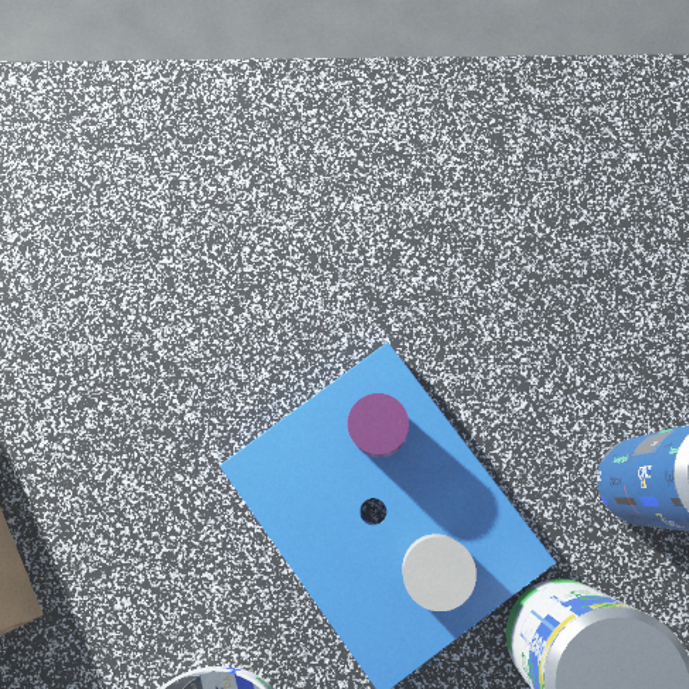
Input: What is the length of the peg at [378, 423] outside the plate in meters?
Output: about 0.036 m
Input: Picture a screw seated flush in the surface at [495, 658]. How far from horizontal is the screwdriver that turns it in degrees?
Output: about 90 degrees
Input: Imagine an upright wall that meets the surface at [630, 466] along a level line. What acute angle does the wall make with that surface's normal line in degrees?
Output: about 90 degrees
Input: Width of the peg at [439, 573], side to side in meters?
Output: about 0.040 m
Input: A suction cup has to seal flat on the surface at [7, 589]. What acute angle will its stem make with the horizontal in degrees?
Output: about 0 degrees
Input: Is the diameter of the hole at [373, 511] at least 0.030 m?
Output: no
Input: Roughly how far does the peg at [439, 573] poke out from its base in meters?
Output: about 0.028 m
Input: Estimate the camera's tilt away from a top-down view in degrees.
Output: about 12 degrees
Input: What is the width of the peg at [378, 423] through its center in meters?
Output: about 0.034 m
